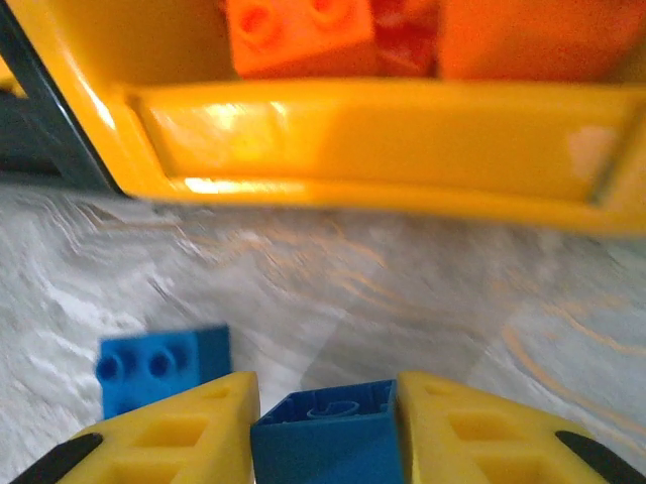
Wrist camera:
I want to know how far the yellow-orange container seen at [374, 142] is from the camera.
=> 7.5 cm
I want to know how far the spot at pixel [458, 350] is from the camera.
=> 10.6 cm
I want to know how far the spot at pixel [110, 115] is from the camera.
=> 8.2 cm
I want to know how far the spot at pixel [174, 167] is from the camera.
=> 8.9 cm
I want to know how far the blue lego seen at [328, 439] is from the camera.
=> 7.7 cm
